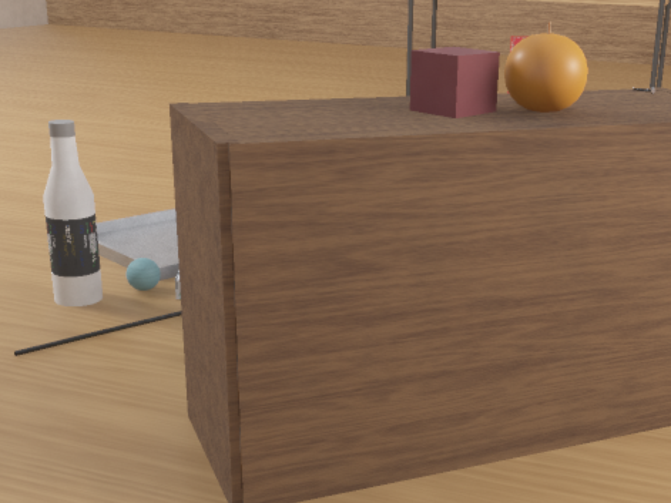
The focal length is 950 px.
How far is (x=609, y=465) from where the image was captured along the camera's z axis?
85.9cm

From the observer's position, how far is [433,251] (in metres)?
0.782

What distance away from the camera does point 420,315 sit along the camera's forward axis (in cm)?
79.5

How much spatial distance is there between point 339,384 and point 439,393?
0.096 metres

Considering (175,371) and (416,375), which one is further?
(175,371)

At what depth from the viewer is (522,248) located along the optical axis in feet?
2.656

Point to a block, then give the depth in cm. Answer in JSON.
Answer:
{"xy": [453, 81], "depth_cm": 81.6}

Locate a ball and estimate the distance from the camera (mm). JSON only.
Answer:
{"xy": [143, 274], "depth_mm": 1289}

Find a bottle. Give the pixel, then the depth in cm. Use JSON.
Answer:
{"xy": [70, 223], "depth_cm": 122.4}

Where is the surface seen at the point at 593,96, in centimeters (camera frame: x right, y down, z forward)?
(26.4, -15.9, 96.7)

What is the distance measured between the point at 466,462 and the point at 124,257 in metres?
0.714

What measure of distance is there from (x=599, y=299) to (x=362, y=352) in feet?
0.760

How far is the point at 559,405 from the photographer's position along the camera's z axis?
87.4 cm

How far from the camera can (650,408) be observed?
0.914 meters

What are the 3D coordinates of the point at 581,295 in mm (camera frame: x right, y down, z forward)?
(222, 39, 846)

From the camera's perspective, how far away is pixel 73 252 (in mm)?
1235

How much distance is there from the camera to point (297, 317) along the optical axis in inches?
29.82

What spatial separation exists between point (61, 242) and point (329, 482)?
57.5 cm

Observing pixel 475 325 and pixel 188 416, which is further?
pixel 188 416
